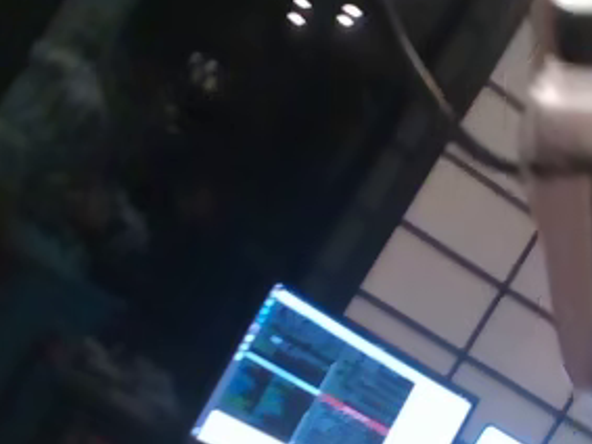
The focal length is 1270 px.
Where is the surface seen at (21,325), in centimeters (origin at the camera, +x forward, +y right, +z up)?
(289.3, -59.7, -23.0)

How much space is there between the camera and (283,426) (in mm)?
2514

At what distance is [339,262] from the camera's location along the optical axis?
3.011 meters

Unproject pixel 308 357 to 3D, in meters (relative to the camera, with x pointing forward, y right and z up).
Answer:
(2.534, 0.024, -0.267)

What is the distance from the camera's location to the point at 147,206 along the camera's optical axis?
2990 mm

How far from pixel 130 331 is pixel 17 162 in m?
0.445

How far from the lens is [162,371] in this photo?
9.650 ft

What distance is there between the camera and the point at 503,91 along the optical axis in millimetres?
3052

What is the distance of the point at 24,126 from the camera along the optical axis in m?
2.931

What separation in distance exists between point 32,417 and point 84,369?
152mm

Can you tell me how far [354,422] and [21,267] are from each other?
0.859m

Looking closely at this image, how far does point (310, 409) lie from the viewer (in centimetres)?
252.6

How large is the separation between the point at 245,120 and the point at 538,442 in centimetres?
102.0

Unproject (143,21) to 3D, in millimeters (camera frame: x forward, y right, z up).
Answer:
(2977, -338, 446)

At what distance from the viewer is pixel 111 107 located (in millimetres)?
2973

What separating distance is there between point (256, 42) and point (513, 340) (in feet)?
3.001

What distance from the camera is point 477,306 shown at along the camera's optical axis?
9.653ft

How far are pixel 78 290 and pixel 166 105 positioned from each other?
463 mm
